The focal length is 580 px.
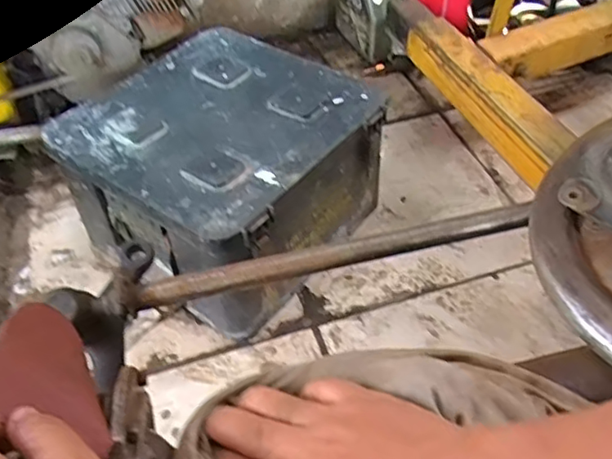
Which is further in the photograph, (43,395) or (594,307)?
(594,307)

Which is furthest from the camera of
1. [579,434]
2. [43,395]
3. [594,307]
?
[594,307]

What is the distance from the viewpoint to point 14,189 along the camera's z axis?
1.016 metres

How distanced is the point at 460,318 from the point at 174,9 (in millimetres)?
681

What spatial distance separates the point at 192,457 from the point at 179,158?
50.7 cm

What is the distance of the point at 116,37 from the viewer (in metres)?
0.967

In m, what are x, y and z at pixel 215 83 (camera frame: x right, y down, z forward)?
(-0.135, -0.218, 0.869)

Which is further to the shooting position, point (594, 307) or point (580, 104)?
point (580, 104)

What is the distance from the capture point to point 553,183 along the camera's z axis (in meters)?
0.485

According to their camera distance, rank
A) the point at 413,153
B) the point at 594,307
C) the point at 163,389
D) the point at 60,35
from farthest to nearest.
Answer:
the point at 413,153 > the point at 60,35 > the point at 163,389 > the point at 594,307

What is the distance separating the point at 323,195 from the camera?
0.819 m

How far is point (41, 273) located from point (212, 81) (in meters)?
0.397

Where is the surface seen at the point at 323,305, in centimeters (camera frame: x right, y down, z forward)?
(2.5, 11.2, 86.4)

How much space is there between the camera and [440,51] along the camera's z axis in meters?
0.996

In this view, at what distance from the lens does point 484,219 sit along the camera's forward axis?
19.40 inches

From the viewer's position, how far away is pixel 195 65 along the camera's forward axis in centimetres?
89.6

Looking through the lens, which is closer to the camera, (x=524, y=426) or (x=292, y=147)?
(x=524, y=426)

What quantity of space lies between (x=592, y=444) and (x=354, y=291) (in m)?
0.626

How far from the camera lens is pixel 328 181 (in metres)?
0.812

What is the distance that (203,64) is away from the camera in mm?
898

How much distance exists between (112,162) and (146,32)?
13.40 inches

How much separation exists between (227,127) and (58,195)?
39.1 centimetres

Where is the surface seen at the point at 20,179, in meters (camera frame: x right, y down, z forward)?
(-0.507, -0.089, 1.035)
